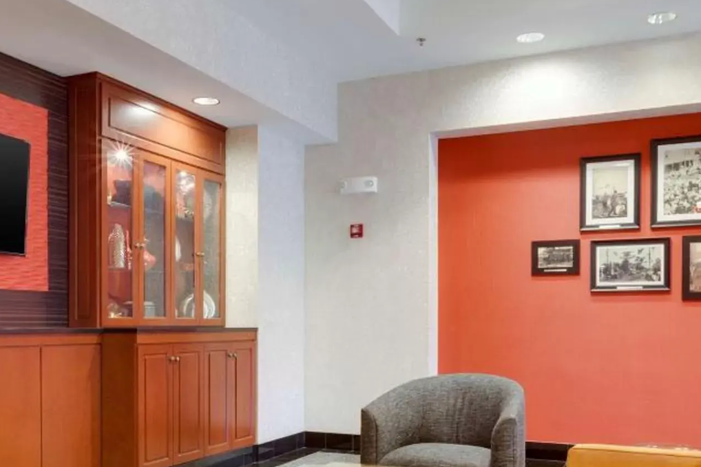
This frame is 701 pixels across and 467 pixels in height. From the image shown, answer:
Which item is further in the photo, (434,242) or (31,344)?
(434,242)

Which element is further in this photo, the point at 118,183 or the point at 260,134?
the point at 260,134

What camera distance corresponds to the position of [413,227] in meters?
6.22

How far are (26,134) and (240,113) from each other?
1.65 metres

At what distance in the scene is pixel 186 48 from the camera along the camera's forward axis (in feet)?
14.9

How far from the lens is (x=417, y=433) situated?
14.5 ft

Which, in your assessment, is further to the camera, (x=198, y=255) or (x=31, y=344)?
(x=198, y=255)

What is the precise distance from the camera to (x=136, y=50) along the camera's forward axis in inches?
169

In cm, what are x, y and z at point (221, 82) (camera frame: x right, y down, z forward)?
(-84, -94, 489)

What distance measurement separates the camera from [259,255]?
5892mm

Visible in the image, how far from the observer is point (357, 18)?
17.2ft

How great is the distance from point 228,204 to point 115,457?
2.27m

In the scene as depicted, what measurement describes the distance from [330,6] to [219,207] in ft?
5.69

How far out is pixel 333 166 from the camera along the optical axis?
6.59m

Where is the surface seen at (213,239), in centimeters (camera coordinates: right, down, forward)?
(-109, 6, 579)

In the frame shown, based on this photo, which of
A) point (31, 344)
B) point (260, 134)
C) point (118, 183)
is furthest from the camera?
point (260, 134)

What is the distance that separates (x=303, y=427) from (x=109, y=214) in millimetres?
2742

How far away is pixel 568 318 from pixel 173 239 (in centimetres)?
314

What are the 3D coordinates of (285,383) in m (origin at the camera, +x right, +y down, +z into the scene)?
(-0.57, 1.29, 6.19)

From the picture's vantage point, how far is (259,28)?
5410mm

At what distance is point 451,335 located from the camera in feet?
20.8

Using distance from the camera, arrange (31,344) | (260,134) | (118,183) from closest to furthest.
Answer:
(31,344), (118,183), (260,134)

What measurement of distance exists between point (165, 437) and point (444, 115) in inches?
132
